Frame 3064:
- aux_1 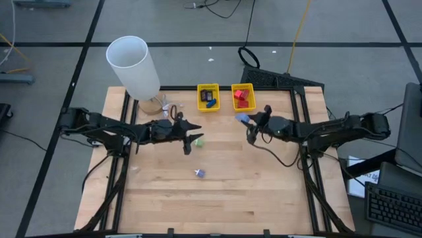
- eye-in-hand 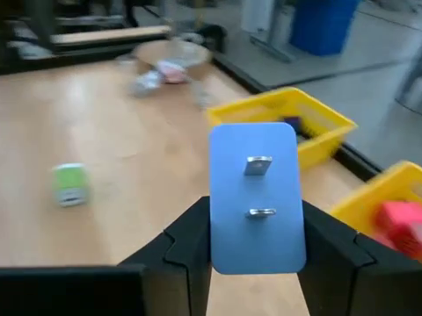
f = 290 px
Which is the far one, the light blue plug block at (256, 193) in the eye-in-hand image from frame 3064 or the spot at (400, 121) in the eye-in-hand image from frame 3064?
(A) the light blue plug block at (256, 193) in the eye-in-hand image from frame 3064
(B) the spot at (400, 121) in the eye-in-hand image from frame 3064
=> B
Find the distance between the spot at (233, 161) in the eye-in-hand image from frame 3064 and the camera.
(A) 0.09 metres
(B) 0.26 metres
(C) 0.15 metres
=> A
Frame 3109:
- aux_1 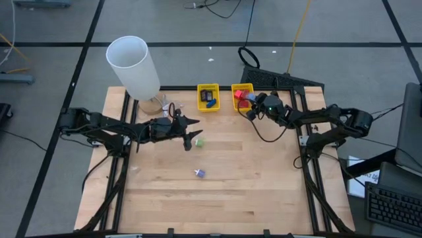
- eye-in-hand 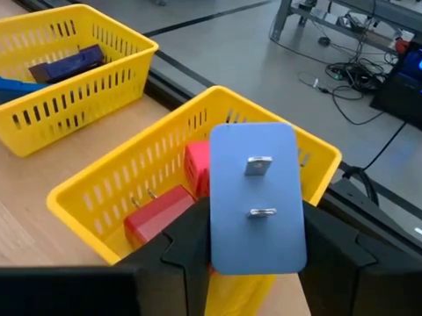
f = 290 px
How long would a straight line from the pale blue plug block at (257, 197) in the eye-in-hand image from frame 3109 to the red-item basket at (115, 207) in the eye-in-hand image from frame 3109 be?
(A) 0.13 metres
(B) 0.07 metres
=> A
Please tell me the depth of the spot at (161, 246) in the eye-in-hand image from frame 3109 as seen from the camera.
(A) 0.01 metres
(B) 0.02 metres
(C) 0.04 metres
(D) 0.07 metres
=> D
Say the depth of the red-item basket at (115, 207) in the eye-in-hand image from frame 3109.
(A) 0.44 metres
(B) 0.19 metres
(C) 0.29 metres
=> B
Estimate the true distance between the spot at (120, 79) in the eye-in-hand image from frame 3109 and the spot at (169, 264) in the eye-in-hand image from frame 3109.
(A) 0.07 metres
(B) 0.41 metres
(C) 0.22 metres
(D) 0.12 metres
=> C
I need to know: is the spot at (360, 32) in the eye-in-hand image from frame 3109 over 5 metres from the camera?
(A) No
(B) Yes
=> A
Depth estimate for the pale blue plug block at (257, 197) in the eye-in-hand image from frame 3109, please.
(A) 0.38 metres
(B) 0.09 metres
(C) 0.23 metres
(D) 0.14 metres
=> B
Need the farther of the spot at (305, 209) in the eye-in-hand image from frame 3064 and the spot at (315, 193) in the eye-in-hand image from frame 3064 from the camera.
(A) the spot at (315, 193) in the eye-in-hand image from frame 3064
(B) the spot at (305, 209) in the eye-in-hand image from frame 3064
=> A
